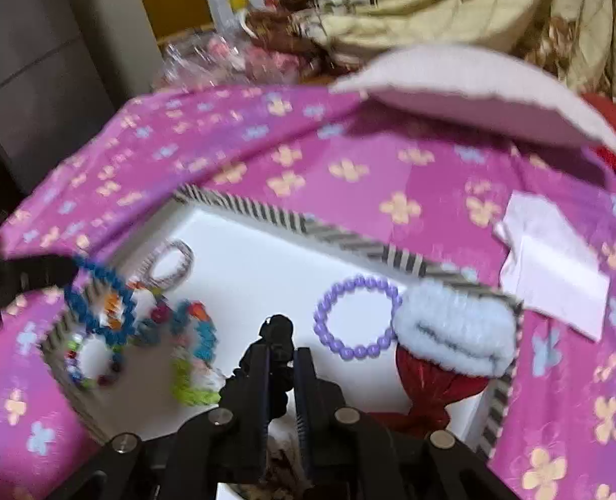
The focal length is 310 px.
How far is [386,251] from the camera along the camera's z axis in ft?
0.730

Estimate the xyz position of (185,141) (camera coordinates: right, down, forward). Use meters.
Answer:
(-0.201, -0.187, 0.471)

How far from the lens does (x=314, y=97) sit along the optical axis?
1.704 ft

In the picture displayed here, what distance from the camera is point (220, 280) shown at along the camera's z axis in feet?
0.856

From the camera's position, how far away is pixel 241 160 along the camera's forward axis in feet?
1.254

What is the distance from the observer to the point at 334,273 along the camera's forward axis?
25.2 centimetres

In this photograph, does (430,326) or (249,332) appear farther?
(249,332)

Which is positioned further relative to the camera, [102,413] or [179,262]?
[179,262]

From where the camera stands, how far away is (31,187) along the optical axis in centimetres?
84.1

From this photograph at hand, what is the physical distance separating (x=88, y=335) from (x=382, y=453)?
0.284 m

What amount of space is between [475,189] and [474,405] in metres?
0.239

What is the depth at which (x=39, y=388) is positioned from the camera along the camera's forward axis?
19.7 cm

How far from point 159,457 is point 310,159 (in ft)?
1.186

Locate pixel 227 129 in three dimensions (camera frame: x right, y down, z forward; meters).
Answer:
(-0.129, -0.202, 0.473)

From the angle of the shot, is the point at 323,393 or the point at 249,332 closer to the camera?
the point at 323,393

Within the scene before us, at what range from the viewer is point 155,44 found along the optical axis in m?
1.105

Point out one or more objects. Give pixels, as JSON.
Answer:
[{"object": "white folded paper", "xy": [553, 264]}, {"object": "black bead bracelet", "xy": [275, 330]}, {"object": "purple bracelet", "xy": [358, 325]}]

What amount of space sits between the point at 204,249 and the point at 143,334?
0.102 metres
